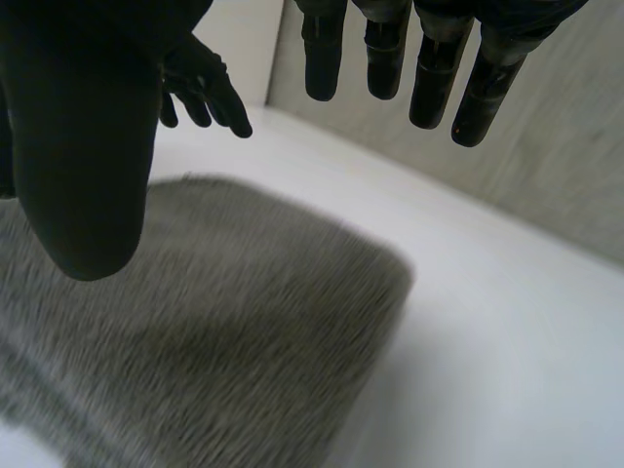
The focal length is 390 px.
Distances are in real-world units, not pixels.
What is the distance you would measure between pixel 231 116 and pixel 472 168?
1.619 feet

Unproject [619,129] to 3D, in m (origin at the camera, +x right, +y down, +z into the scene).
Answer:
(0.408, -0.133, 0.499)

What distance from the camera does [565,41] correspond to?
1.711 feet

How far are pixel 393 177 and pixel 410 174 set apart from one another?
7.1cm

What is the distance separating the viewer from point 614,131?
1.649 ft

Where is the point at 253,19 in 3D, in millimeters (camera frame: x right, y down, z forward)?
(-118, -451, 812)

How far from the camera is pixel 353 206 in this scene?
483mm

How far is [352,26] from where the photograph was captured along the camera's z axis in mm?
753

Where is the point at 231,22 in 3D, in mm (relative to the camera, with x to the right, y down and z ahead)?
(-158, -427, 783)

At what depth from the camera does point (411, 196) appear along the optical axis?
58.2 cm

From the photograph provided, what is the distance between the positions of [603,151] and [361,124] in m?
0.407

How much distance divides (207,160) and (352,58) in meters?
0.432

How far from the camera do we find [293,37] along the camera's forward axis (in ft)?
2.825

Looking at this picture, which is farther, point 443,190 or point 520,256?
point 443,190

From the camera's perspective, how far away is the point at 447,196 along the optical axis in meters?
0.631

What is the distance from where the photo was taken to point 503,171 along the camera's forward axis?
0.607 meters

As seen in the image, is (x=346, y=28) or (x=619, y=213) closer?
(x=619, y=213)

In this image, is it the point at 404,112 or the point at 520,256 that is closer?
the point at 520,256

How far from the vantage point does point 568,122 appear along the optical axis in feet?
1.756

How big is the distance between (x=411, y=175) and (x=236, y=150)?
325mm

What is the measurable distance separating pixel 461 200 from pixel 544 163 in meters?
0.128
